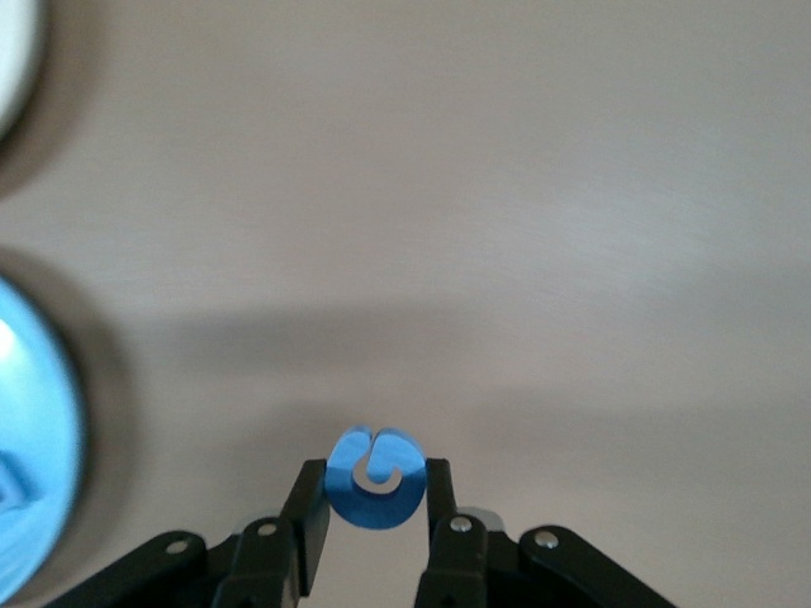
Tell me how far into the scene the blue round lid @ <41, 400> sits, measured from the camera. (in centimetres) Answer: around 25.2 centimeters
